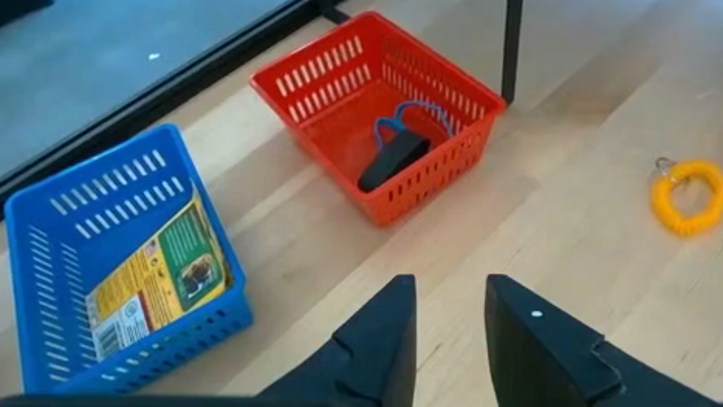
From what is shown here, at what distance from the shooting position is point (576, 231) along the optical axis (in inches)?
12.11

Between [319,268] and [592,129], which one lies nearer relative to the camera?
[319,268]

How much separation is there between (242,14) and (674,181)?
80.24 inches

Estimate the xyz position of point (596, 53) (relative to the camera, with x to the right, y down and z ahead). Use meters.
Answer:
(0.195, -0.125, 0.401)

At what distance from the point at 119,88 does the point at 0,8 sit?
0.92 metres

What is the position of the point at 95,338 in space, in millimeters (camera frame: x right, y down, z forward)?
(-161, 82, 315)

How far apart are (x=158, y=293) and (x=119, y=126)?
0.19m

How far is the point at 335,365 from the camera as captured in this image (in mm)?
66

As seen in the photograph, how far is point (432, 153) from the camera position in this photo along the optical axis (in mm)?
297

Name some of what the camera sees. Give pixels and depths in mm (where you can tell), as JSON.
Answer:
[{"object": "crayon box", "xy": [150, 276], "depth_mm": 309}, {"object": "dark clip", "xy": [397, 158]}]

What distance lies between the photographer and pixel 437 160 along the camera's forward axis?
303 mm

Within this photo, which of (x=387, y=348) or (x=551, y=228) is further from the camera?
(x=551, y=228)

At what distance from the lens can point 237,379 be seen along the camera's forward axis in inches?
11.51

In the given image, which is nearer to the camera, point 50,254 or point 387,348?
point 387,348

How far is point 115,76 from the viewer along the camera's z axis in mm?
1982

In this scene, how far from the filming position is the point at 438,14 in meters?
0.47

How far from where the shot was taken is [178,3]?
2219 mm

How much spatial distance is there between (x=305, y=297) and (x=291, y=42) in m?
0.27
